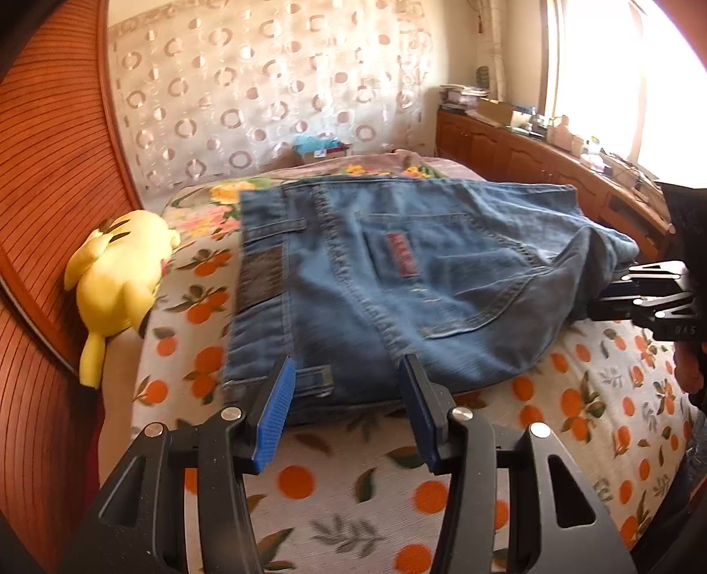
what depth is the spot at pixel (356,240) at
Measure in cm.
about 23.0 cm
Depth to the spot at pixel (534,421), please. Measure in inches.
about 5.4 in
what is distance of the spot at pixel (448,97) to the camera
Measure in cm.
about 161.1 cm
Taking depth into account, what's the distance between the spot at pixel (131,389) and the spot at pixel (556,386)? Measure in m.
about 0.585 m
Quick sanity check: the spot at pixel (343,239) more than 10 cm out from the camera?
yes
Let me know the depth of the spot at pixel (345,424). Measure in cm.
about 14.9 cm
